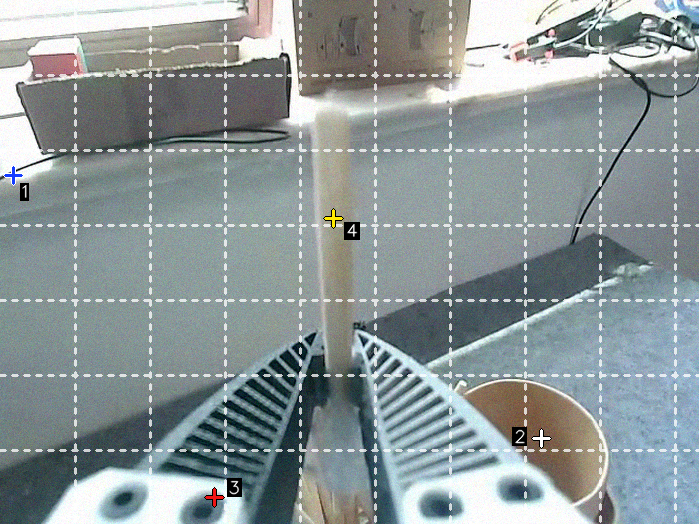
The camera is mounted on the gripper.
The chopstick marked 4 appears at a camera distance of 0.108 m.
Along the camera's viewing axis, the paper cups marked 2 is 0.259 m out.
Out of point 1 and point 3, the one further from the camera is point 1.
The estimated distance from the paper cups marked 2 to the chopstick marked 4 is 0.210 m.
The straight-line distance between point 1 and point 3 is 0.350 m.
